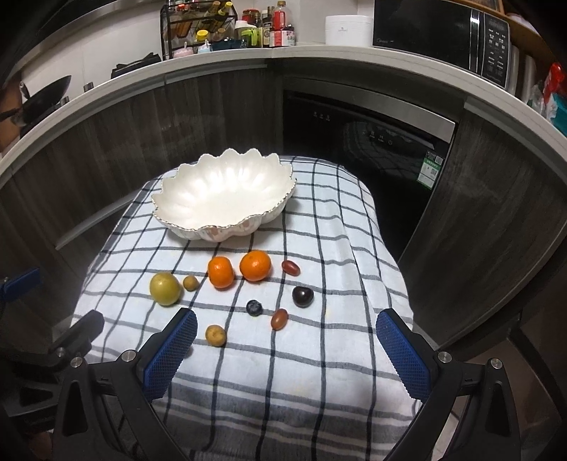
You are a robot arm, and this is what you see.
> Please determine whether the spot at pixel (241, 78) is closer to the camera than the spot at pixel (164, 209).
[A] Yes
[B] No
[B] No
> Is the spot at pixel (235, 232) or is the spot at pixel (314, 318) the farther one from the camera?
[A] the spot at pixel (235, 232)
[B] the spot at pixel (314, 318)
[A] the spot at pixel (235, 232)
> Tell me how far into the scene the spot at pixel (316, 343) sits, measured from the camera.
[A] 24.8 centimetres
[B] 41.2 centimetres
[A] 24.8 centimetres
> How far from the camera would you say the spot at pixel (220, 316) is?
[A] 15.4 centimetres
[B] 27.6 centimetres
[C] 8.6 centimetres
[B] 27.6 centimetres
